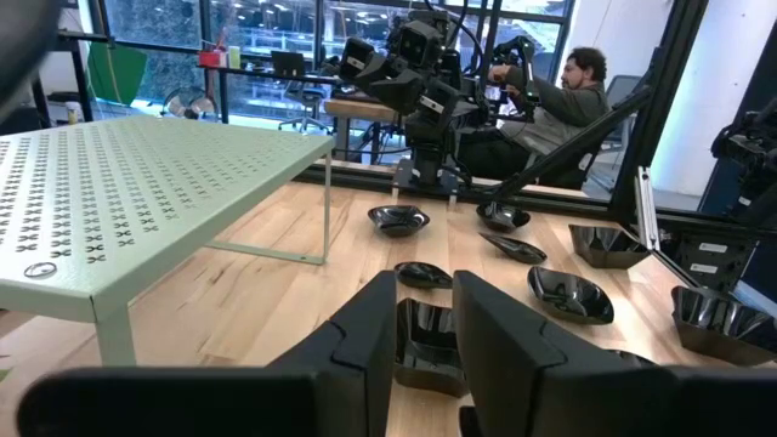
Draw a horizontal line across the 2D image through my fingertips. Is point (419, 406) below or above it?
Point (419, 406) appears below the fingertips in the 2D image.
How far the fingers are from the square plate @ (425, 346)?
Distance is 0.254m.
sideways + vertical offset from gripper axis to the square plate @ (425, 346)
Go 0.019m right and 0.166m down.
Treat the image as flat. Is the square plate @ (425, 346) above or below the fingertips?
In the image, the square plate @ (425, 346) is below the fingertips.
